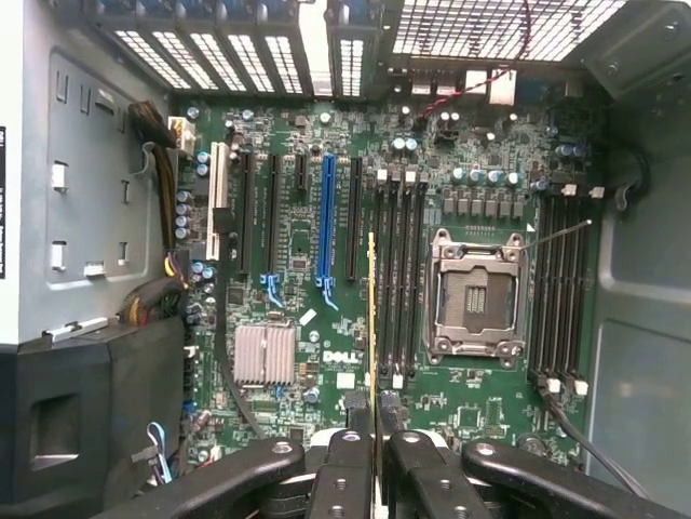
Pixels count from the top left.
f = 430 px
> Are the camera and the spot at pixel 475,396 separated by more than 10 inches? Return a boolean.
true
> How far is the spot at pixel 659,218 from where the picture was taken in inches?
10.6 inches
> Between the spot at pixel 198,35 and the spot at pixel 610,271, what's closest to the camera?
the spot at pixel 198,35
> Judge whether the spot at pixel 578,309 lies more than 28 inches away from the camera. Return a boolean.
false
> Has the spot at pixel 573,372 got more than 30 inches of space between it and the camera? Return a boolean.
false
